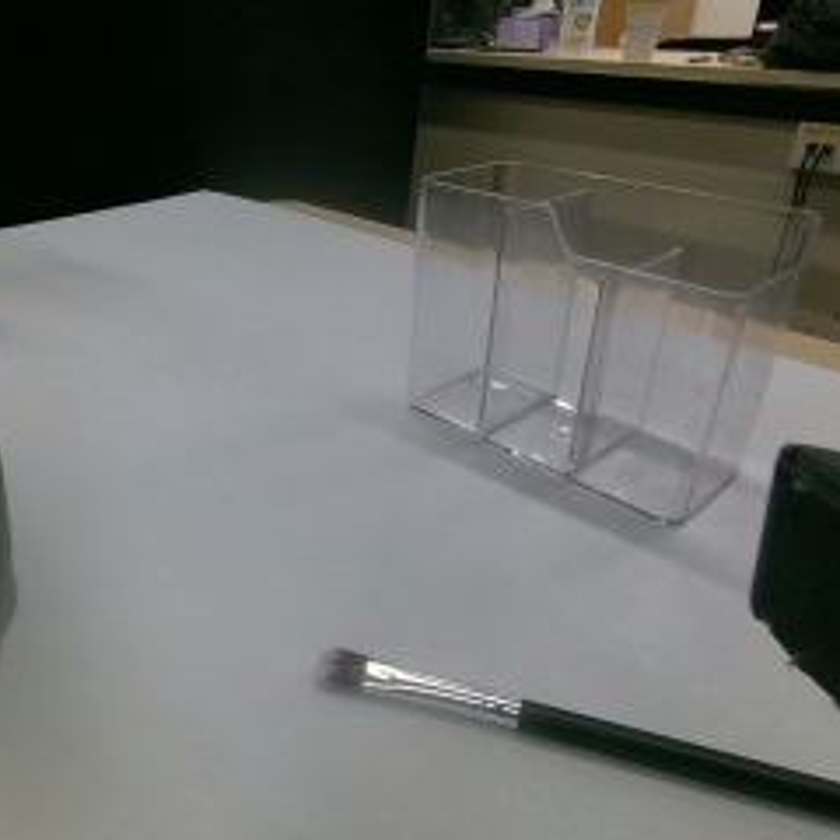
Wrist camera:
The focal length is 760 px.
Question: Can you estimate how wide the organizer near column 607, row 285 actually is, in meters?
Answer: 0.130

